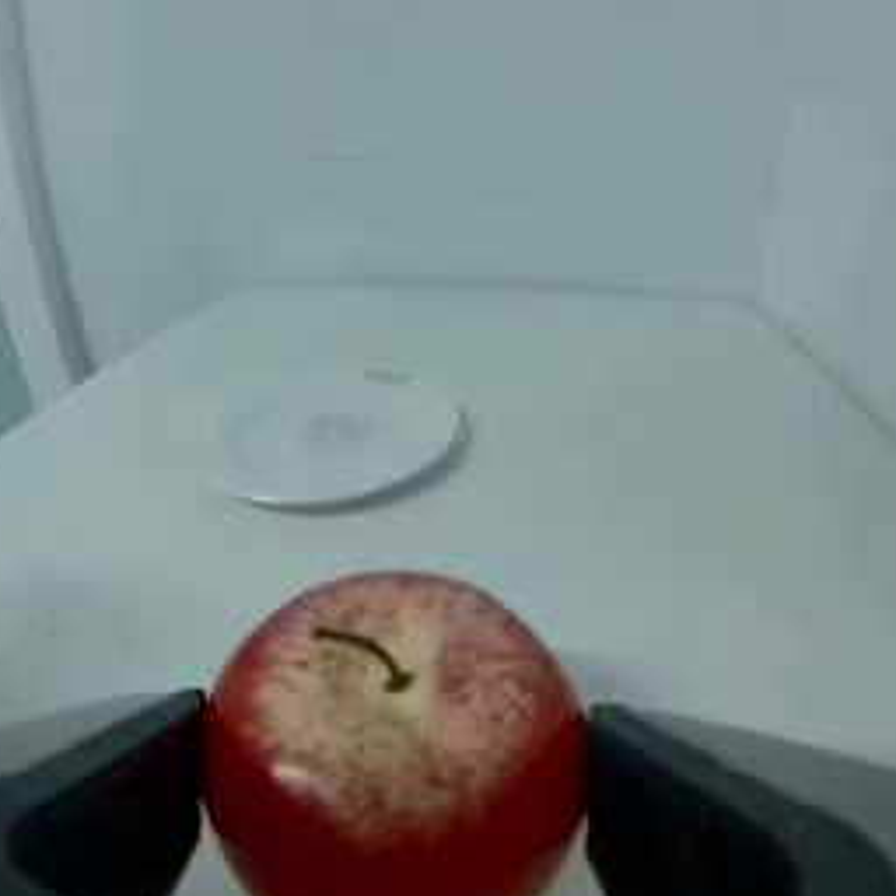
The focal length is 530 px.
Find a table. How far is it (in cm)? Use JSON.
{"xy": [775, 460], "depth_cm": 26.9}
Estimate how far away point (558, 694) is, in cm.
8.4
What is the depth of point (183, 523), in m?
0.256
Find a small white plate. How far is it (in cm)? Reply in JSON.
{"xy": [344, 446], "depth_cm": 30.0}
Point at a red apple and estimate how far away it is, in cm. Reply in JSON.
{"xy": [397, 764], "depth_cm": 6.9}
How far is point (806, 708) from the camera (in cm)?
14.8
